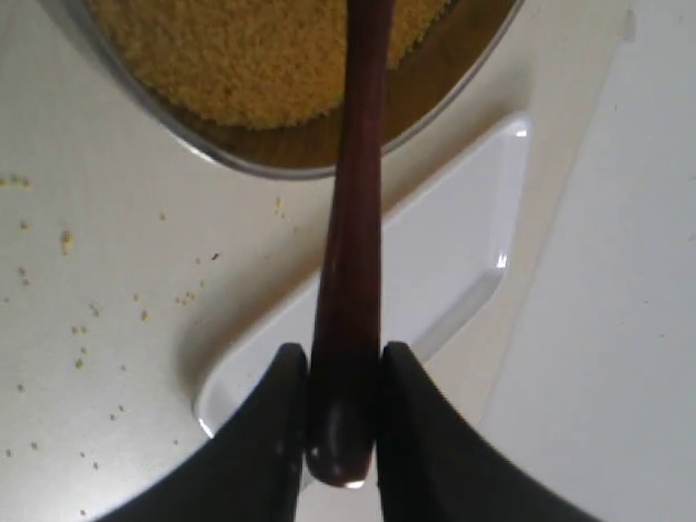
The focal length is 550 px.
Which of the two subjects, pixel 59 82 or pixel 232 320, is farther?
pixel 232 320

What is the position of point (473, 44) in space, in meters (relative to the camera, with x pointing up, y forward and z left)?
(0.061, 0.153, -0.035)

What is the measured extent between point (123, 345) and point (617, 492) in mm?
605

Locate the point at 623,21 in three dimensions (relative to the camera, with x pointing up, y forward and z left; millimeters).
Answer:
(169, 384, -194)

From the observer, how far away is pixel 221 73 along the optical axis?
0.118 meters

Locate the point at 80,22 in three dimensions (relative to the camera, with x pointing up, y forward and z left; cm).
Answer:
(3.4, 7.7, 3.8)

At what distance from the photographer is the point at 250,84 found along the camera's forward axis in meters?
0.125

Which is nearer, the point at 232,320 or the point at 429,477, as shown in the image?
the point at 429,477

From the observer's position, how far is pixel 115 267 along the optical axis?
7.34 inches

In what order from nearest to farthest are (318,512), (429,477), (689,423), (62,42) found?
1. (429,477)
2. (62,42)
3. (318,512)
4. (689,423)

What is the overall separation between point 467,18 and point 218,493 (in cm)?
13.8

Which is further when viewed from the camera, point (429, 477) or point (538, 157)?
point (538, 157)

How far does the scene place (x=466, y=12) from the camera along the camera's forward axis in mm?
153

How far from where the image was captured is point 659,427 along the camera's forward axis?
21.03 inches

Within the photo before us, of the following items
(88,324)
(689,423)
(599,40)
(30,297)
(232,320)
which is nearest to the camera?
(30,297)

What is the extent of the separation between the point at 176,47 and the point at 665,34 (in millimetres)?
378

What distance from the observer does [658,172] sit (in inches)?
16.51

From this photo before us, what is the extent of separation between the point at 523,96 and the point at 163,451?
0.920 ft

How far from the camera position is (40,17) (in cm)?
13.1

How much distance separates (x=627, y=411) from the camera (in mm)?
556

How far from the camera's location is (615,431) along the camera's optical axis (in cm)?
58.1

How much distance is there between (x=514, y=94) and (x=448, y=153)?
6.2cm

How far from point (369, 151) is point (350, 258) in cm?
2.2
